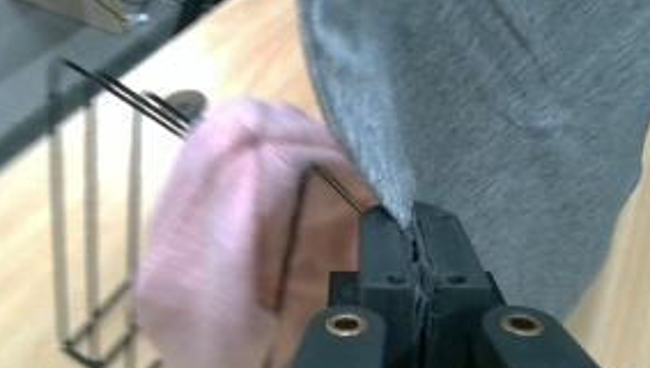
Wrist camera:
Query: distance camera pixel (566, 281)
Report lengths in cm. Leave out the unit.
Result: 18.2
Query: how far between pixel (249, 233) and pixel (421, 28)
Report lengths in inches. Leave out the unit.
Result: 4.1
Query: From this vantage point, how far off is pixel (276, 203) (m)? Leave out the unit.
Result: 0.196
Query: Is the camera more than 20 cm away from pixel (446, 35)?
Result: No
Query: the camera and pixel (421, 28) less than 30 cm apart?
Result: Yes
